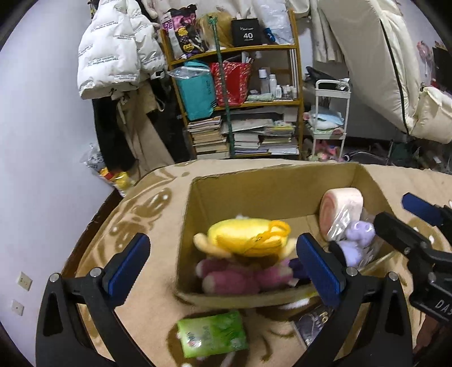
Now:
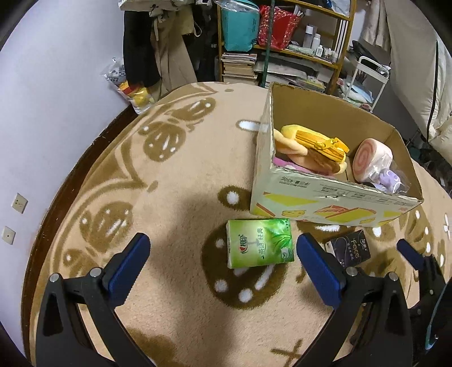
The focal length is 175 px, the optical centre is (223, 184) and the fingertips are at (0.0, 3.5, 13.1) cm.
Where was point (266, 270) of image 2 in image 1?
[227, 355]
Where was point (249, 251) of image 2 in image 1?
[198, 345]
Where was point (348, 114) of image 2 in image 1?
[294, 177]
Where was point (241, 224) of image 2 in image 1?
[188, 323]
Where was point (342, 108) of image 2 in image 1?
[284, 174]
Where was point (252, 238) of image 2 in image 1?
[199, 334]
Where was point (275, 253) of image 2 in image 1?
[225, 344]
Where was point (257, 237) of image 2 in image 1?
[204, 333]
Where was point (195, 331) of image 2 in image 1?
out of view
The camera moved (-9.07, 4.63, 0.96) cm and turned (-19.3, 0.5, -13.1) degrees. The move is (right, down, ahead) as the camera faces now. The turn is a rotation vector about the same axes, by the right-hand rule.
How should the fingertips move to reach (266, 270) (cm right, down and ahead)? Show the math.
Match in image 1: (227, 355)
Lens distortion: too large to triangulate
Depth by eye: about 19.2 cm
Right of the camera: about 5.2 cm
Down from the camera: about 10.6 cm
Offset = (right, down, depth) - fingertips = (5.2, 10.6, 19.2) - (0.0, 3.5, 13.1) = (5.2, 7.1, 6.1) cm
Between the fingers? no
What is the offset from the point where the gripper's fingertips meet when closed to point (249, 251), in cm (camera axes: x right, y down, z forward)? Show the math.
Match in image 1: (198, 345)
Lens distortion: too large to triangulate
Depth by eye: about 17.1 cm
Right of the camera: about 2.7 cm
Down from the camera: about 7.0 cm
Offset = (right, down, depth) - fingertips = (2.7, 7.0, 17.1) - (0.0, 3.5, 13.1) = (2.7, 3.5, 4.0) cm
Between the fingers? no
